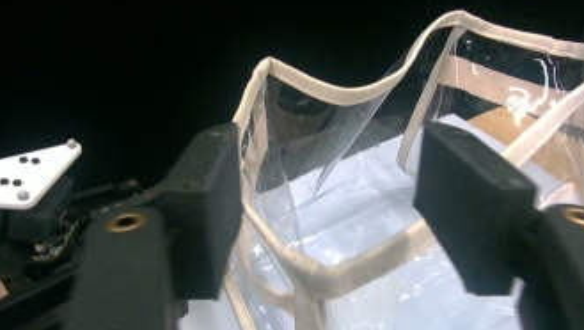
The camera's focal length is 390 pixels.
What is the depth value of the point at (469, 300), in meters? 0.314 meters
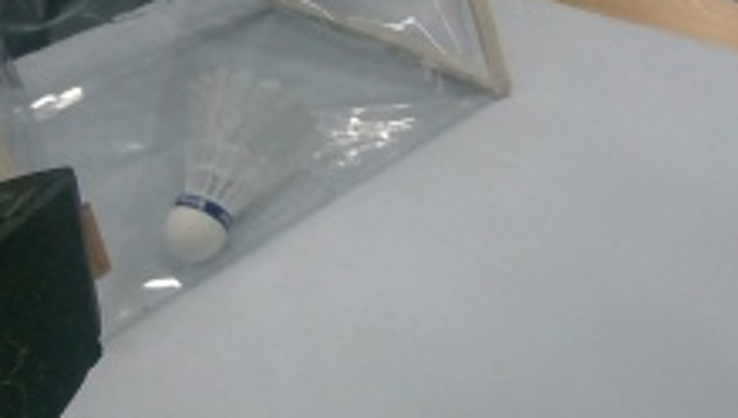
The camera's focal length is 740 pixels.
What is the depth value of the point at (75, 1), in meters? 0.424 meters
